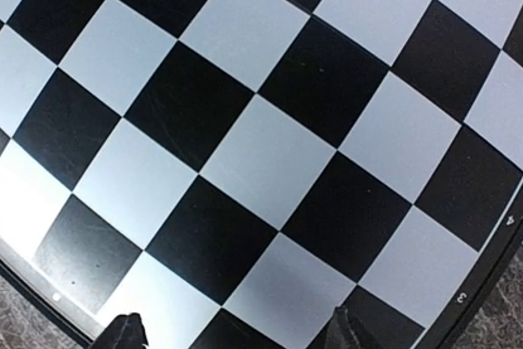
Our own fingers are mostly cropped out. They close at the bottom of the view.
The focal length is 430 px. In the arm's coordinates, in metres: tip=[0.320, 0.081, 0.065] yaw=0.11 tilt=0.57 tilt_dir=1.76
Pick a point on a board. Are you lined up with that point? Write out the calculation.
Board: at (236, 81)
Where the gripper would land: (242, 292)
Offset right in the picture ≈ -0.001 m
Offset up in the picture ≈ 0.069 m
Picture right, in the arm's axes = (cos(yaw), sin(yaw)) = (cos(0.11), sin(0.11)) = (0.994, 0.110)
Picture up, in the arm's axes = (-sin(yaw), cos(yaw)) = (-0.110, 0.994)
Move = offset right × picture right + offset up × picture up = -0.001 × (0.994, 0.110) + 0.069 × (-0.110, 0.994) = (-0.009, 0.068) m
Target = tip + move = (0.320, 0.081) + (-0.009, 0.068) = (0.311, 0.149) m
Distance to move = √((-0.009)² + 0.068²) = 0.069 m
Lined up (within 0.02 m)? 0.069 ≥ 0.02, so no
